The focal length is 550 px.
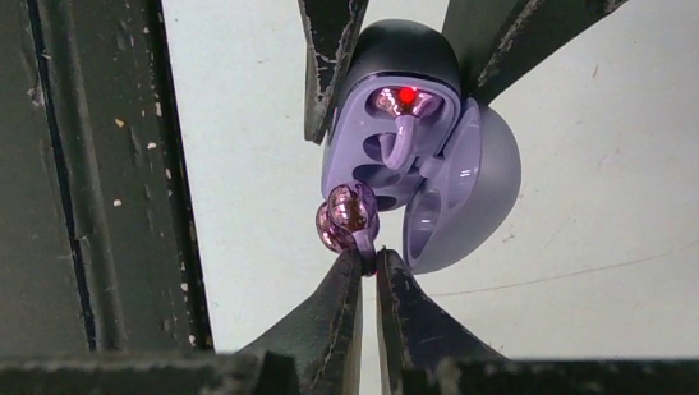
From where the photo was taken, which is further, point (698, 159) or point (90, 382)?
point (698, 159)

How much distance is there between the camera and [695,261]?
13.17 inches

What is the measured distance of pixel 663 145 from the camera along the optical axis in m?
0.324

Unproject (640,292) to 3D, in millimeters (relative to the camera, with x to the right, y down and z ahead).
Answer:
(183, 59, 336)

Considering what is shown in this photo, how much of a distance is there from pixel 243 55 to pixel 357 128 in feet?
0.654

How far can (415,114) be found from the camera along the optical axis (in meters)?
0.125

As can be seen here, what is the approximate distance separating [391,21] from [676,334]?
0.317 m

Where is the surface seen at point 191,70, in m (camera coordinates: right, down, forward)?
(-0.088, -0.071, 0.311)

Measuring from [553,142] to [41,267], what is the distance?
1.004ft

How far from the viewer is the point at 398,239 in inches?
12.38

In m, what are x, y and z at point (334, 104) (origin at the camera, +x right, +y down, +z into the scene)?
(-0.004, -0.024, 0.139)

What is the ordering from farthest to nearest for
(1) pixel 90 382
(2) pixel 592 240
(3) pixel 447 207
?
1. (2) pixel 592 240
2. (3) pixel 447 207
3. (1) pixel 90 382

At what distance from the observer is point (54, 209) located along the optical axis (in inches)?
12.39

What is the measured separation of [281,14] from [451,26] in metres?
0.182

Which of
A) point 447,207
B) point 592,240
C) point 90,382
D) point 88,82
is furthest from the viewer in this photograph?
point 592,240

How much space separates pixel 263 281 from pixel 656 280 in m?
0.243

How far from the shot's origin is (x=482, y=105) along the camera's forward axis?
0.124 metres

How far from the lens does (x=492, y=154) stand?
0.121 meters

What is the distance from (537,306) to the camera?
0.336 metres

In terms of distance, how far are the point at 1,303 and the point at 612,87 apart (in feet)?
1.235

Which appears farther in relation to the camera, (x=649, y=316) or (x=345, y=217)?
(x=649, y=316)

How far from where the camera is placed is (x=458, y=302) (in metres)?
0.334
